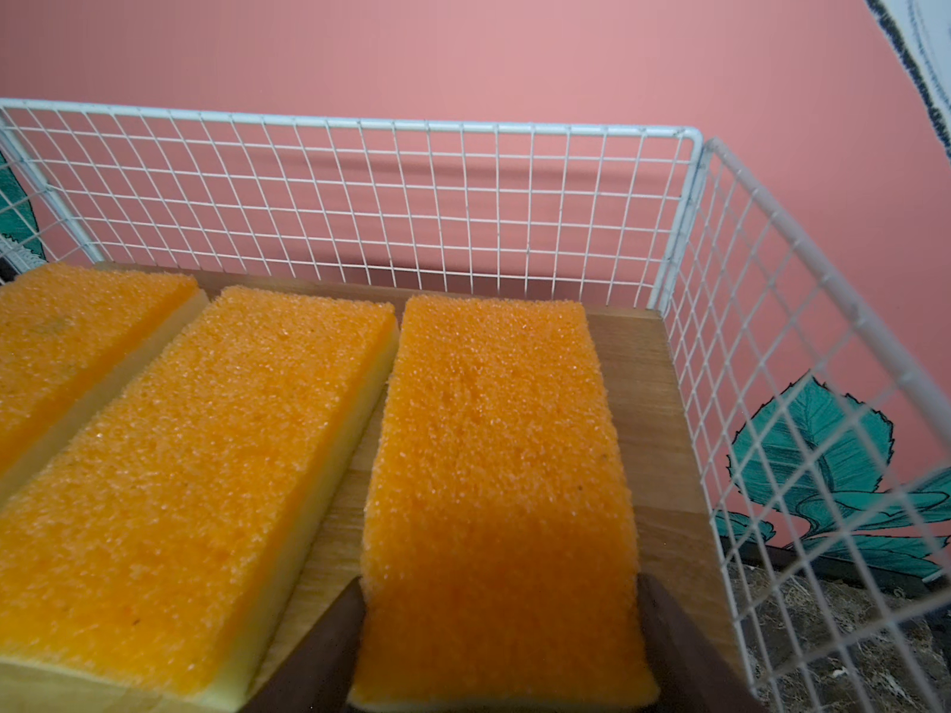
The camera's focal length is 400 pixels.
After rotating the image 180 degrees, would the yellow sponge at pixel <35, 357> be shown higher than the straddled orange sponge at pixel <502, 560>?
no
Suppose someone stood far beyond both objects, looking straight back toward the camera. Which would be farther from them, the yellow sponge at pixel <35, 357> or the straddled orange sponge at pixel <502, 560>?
the straddled orange sponge
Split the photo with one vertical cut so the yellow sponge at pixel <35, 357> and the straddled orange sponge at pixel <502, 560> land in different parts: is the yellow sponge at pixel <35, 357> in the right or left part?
left
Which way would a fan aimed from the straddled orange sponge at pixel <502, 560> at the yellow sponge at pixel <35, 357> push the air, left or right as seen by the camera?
left
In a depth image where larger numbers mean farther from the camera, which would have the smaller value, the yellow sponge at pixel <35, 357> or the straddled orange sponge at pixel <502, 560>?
the straddled orange sponge
